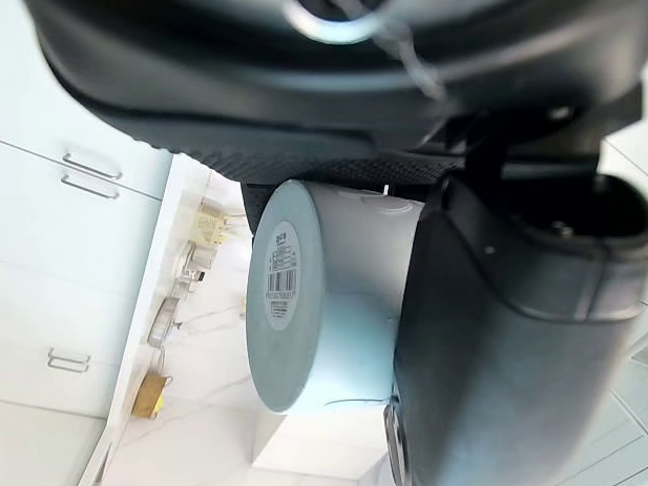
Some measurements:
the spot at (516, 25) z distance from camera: 4.1 centimeters
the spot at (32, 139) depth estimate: 78.8 centimeters
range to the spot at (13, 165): 81.6 centimeters
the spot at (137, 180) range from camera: 86.7 centimeters
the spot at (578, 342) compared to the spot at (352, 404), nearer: The spot at (578, 342)
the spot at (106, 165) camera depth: 83.8 centimeters
